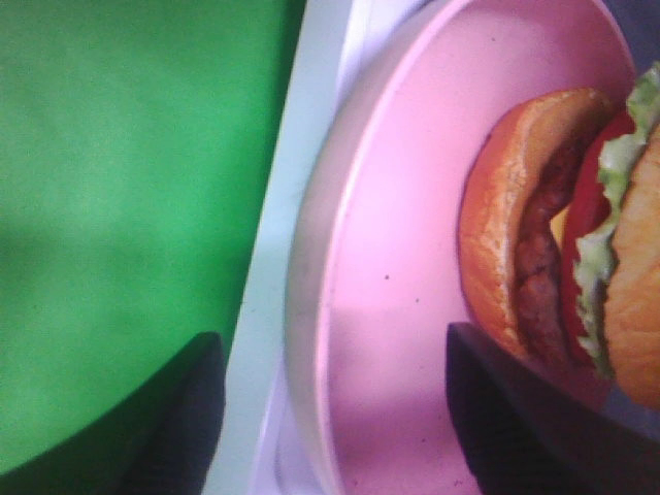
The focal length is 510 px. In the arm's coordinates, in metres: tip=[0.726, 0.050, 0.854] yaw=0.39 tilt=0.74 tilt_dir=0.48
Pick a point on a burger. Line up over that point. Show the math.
Burger: at (536, 237)
Going straight down, the gripper lands at: (167, 266)
Gap right in the picture ≈ 0.099 m
Gap up in the picture ≈ 0.009 m
Picture right, in the arm's axes = (cos(yaw), sin(yaw)) = (cos(0.39), sin(0.39)) = (0.925, 0.380)
Picture up, in the arm's axes = (-sin(yaw), cos(yaw)) = (-0.380, 0.925)
Move = gap right × picture right + gap up × picture up = 0.099 × (0.925, 0.380) + 0.009 × (-0.380, 0.925) = (0.088, 0.046) m
Target = tip + move = (0.726, 0.050) + (0.088, 0.046) = (0.814, 0.096) m
Distance to move = √(0.088² + 0.046²) = 0.099 m
Lined up before the move (within 0.02 m)? 0.099 ≥ 0.02, so no
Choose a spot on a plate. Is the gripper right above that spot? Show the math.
Plate: at (402, 259)
Going straight down, the gripper lands at: (167, 266)
Gap right in the picture ≈ 0.066 m
Gap up in the picture ≈ 0.000 m
Picture right, in the arm's axes = (cos(yaw), sin(yaw)) = (cos(0.39), sin(0.39)) = (0.925, 0.380)
Picture up, in the arm's axes = (-sin(yaw), cos(yaw)) = (-0.380, 0.925)
Move = gap right × picture right + gap up × picture up = 0.066 × (0.925, 0.380) + 0.000 × (-0.380, 0.925) = (0.061, 0.025) m
Target = tip + move = (0.726, 0.050) + (0.061, 0.025) = (0.787, 0.075) m
Distance to move = √(0.061² + 0.025²) = 0.066 m
Lined up (within 0.02 m)? 0.066 ≥ 0.02, so no
